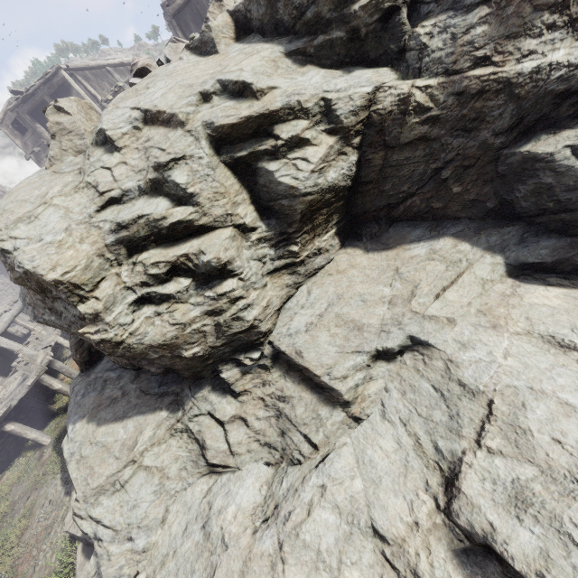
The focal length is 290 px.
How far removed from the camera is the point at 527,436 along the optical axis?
2918 mm

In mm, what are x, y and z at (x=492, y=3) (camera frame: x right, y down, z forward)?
(2370, -3326, 3363)

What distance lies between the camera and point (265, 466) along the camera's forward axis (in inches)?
183

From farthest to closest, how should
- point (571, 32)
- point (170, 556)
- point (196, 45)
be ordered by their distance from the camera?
point (196, 45) > point (170, 556) > point (571, 32)

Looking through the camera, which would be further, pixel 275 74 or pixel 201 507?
pixel 201 507

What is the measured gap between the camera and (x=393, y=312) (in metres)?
4.37

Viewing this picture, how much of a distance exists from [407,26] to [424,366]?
4.63m

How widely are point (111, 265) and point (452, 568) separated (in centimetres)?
538

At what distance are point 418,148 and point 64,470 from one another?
14942mm

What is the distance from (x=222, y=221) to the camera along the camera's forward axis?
13.5 feet

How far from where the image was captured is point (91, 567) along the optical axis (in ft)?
18.1

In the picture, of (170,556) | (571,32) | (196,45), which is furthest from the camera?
(196,45)

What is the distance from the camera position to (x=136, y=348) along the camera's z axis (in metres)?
4.29

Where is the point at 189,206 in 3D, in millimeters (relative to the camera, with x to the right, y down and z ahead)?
(-1370, -1135, 3969)

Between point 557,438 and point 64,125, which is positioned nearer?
point 557,438

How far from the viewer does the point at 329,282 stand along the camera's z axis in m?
4.93

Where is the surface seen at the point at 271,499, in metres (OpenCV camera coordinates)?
(-0.25, 3.05, 4.18)

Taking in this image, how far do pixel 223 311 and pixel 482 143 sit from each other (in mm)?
4399

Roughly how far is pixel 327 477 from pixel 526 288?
3.83 m

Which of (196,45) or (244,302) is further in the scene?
(196,45)

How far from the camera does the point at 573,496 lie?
2.49m

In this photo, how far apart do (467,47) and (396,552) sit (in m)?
5.96

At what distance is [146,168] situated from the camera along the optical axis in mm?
3982
